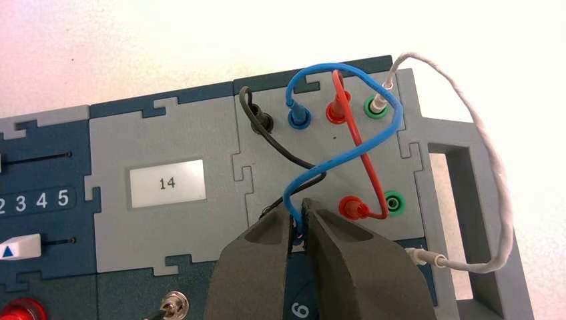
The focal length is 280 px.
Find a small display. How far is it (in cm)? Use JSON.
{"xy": [167, 183], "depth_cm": 17.9}
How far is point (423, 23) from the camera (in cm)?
23.4
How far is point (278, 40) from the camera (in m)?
0.257
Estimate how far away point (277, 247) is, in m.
0.085
